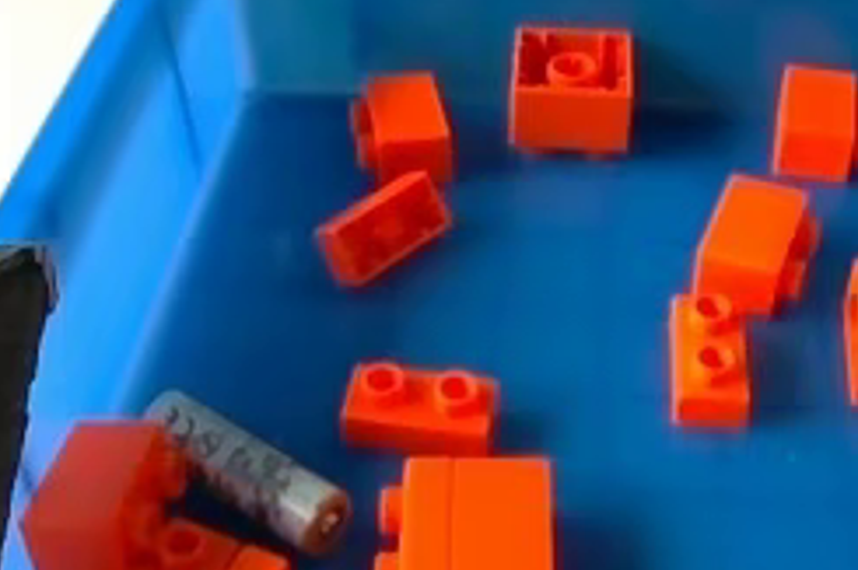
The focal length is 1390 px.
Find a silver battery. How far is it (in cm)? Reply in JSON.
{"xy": [299, 505], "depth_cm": 24.8}
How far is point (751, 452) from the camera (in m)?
0.271
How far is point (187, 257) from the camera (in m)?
0.320
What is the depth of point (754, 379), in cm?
28.6
